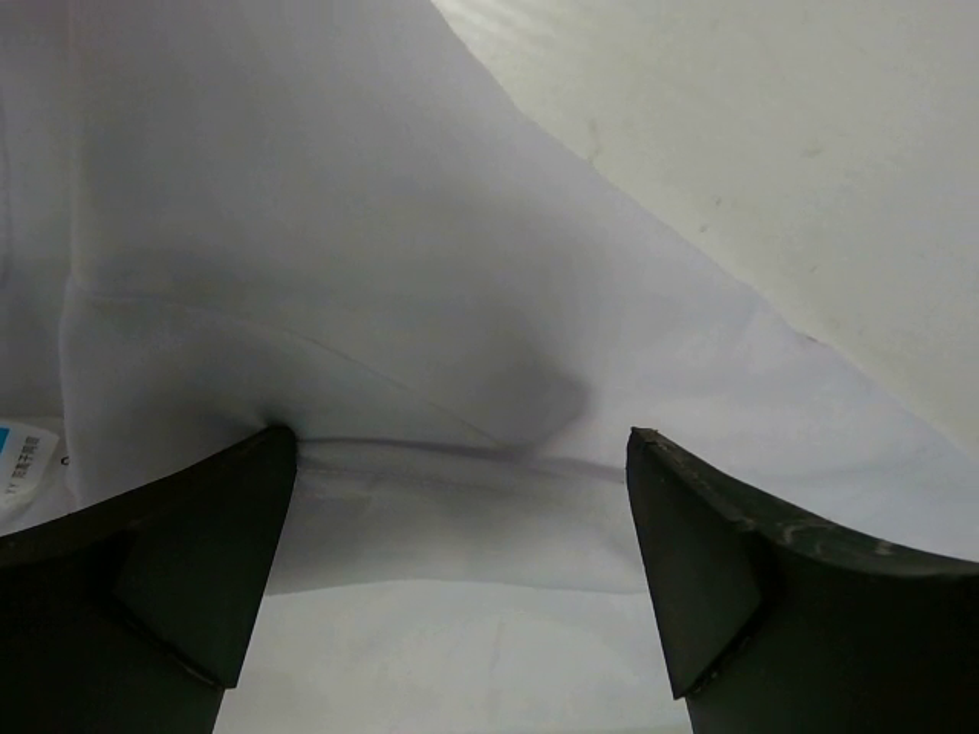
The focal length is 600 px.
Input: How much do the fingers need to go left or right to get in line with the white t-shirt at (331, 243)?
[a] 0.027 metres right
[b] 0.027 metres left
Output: [b]
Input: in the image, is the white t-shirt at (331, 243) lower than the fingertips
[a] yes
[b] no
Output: [b]
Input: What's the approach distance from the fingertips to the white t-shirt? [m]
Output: 0.024 metres
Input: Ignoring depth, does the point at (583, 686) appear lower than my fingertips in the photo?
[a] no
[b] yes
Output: [b]
